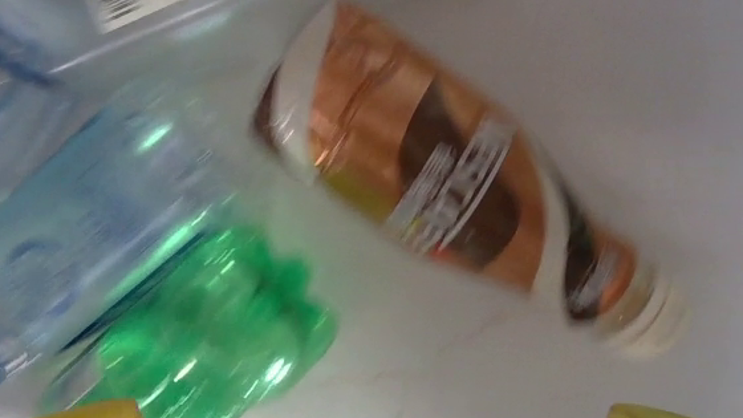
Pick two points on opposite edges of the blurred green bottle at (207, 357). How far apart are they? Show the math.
Actual span ~ 5.3 cm
Edges: (155, 288), (246, 409)
Apparent span = sqrt((246 - 155)**2 + (409 - 288)**2) = 151 px
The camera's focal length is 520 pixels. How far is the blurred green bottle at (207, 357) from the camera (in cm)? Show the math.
Distance from the camera = focal length * actual span / apparent span = 520 * 5.3 / 151 = 18.3 cm
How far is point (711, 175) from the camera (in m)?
0.20
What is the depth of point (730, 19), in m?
0.19
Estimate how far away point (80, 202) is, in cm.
17.4
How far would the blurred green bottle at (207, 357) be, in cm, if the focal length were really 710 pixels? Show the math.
Distance from the camera = focal length * actual span / apparent span = 710 * 5.3 / 151 = 24.9 cm
